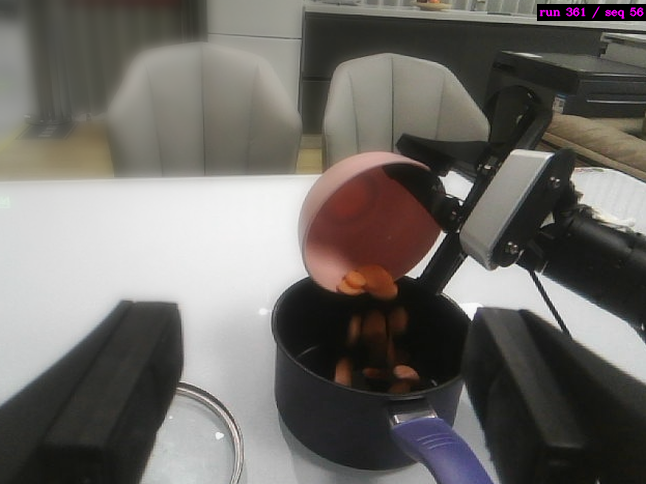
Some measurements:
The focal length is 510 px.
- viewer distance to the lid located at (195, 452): 41 cm
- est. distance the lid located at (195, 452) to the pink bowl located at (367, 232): 23 cm
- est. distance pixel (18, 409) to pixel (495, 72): 259 cm
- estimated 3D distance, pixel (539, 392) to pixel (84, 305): 58 cm
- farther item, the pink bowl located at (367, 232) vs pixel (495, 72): pixel (495, 72)
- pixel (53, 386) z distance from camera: 8 cm
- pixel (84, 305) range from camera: 57 cm
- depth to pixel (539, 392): 8 cm
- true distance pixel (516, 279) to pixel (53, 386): 68 cm
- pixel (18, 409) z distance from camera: 7 cm
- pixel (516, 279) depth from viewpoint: 68 cm
